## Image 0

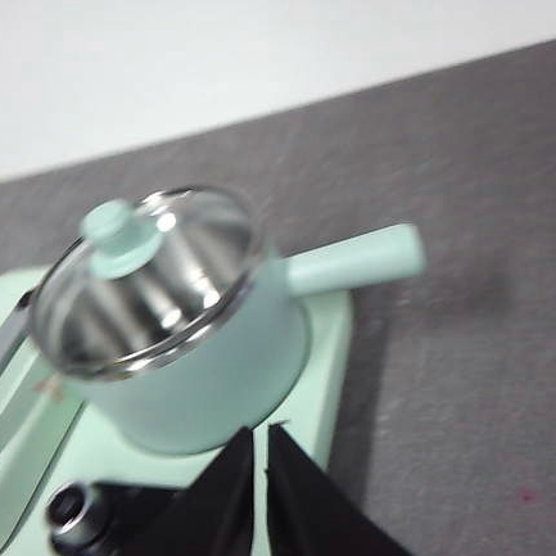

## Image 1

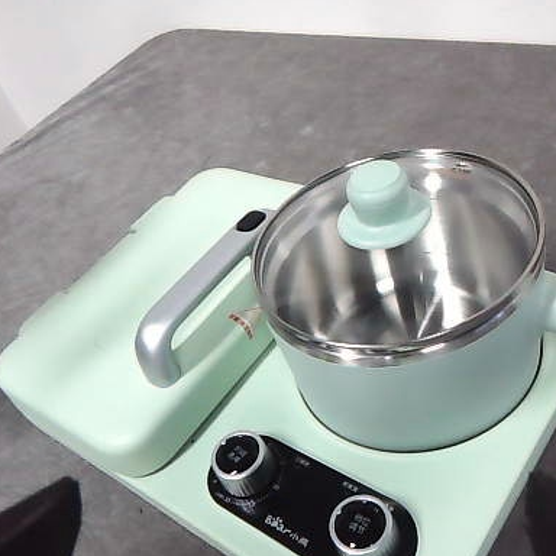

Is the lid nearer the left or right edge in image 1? Right.
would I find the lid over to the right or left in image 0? Left.
